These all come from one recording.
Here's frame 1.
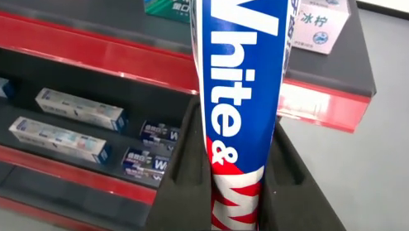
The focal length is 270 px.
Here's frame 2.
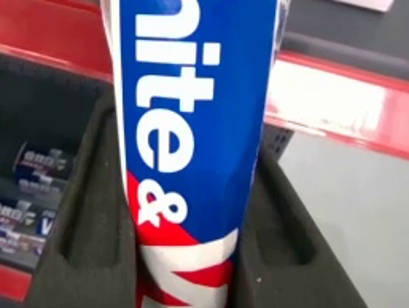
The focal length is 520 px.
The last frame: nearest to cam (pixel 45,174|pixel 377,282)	pixel 45,174
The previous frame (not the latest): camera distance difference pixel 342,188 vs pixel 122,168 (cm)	56
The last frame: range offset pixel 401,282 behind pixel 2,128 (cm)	59
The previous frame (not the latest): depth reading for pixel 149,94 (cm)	86
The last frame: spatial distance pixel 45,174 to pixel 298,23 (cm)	52
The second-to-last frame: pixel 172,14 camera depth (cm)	31
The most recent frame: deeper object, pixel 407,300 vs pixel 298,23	pixel 407,300
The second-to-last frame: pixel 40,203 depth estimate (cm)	104
